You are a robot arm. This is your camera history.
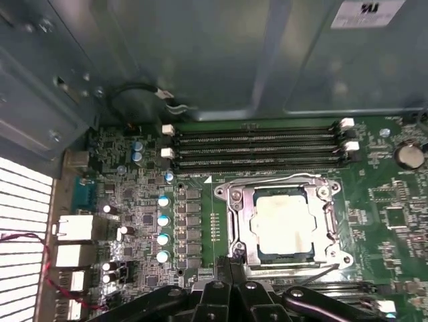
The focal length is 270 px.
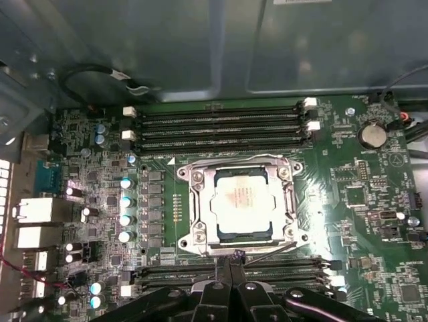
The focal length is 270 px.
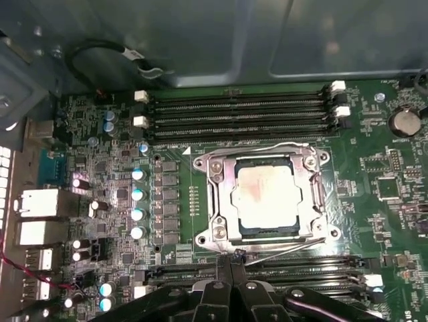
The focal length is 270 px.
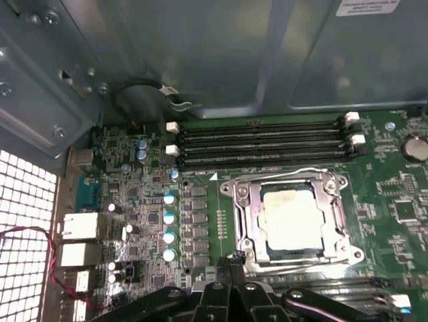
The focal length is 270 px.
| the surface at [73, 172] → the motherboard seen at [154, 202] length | 6.5 centimetres |
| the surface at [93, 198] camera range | 20.9 centimetres |
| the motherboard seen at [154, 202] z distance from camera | 21.4 centimetres |
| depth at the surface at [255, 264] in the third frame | 18.4 centimetres |
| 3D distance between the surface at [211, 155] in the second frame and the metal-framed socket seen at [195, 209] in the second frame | 4.6 centimetres |
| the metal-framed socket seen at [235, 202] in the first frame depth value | 21.1 centimetres |
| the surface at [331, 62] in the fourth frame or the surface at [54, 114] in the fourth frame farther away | the surface at [331, 62] in the fourth frame |
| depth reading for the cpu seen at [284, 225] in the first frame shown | 20.3 centimetres |
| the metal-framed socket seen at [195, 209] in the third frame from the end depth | 21.1 centimetres |
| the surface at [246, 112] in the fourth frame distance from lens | 23.4 centimetres |
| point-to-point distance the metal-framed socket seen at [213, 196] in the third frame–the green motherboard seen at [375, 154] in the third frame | 12.9 centimetres |
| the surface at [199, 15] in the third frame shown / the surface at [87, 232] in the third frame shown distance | 16.4 centimetres |
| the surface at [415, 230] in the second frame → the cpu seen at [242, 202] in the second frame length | 14.0 centimetres |
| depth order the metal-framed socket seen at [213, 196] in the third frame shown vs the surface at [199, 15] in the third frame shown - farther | the metal-framed socket seen at [213, 196] in the third frame shown |
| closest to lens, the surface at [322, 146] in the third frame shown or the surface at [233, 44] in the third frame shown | the surface at [233, 44] in the third frame shown |
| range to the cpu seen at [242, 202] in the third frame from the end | 20.7 centimetres |
